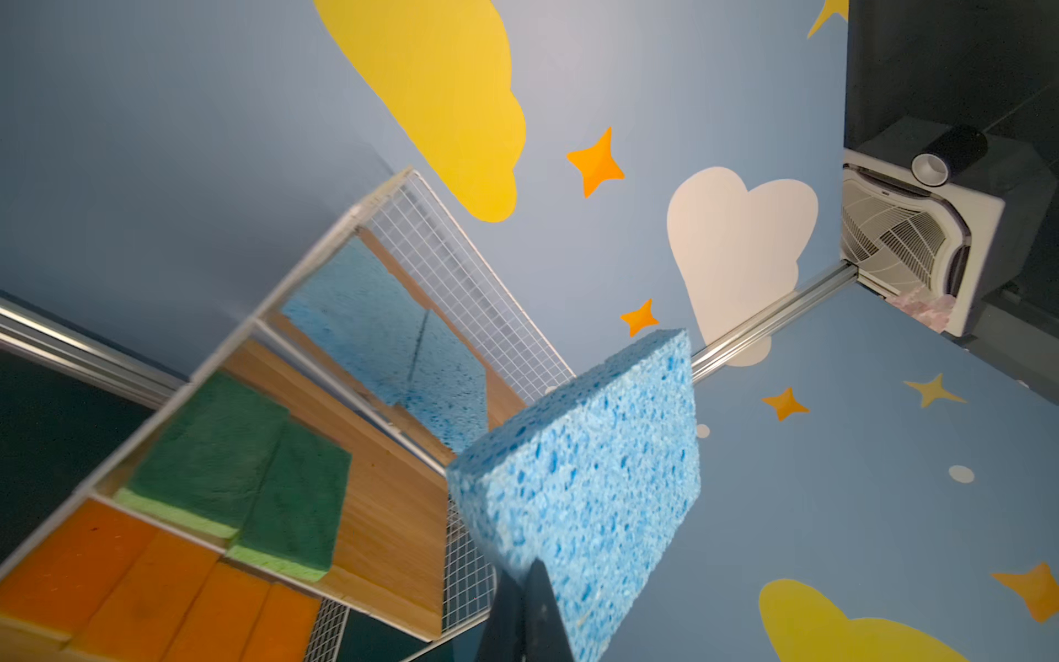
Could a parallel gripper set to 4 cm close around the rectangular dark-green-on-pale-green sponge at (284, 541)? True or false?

False.

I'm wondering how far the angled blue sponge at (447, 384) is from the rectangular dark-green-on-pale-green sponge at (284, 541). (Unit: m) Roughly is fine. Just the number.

0.16

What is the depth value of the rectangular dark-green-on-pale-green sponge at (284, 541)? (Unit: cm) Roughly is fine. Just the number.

28

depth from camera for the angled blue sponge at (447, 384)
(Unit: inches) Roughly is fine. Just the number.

11

